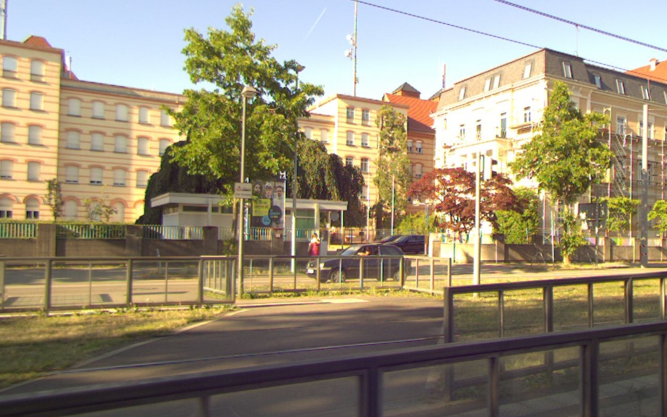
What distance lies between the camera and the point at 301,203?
3310cm

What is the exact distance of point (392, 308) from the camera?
1011cm

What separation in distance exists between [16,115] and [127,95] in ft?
40.1

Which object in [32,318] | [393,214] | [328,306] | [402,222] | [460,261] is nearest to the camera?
[32,318]

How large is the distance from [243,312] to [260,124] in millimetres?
13158

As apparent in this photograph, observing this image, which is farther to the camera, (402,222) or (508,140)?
(402,222)

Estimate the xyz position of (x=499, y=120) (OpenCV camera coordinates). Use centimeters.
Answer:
(1626, -828, 5292)

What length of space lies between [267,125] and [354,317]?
13792 mm

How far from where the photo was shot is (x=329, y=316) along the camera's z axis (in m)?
9.24

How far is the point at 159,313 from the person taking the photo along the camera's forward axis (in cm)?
922

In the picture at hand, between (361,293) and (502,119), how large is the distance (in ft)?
155

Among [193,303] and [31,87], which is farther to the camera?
[31,87]

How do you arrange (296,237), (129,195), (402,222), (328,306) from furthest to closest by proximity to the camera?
(129,195)
(402,222)
(296,237)
(328,306)

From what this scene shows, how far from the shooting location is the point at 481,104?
5459 cm

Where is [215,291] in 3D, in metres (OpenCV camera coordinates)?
(-2.70, 1.86, 13.18)

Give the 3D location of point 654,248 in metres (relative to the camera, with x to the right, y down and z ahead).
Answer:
(25.52, 3.03, 41.39)

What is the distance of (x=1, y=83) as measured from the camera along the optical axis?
67.8 m

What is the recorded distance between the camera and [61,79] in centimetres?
7104

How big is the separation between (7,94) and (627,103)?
6829 centimetres

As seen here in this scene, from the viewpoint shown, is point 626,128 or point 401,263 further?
point 626,128

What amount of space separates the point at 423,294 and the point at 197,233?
66.6 feet

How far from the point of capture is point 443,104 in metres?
60.2

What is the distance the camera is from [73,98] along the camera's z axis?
71.7 m
